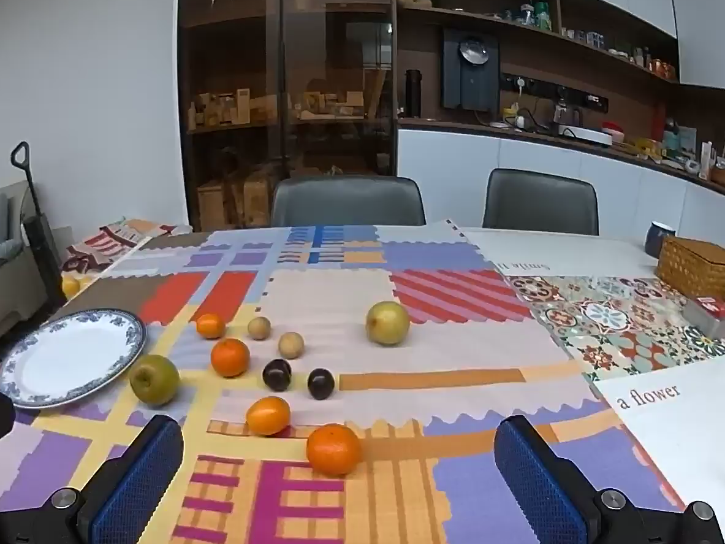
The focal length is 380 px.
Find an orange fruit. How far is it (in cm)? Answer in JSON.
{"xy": [331, 446], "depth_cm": 25.4}
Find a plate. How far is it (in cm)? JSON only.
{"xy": [76, 352], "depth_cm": 38.9}
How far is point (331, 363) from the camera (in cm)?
38.9
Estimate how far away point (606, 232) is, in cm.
134.2
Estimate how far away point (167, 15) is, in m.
1.260
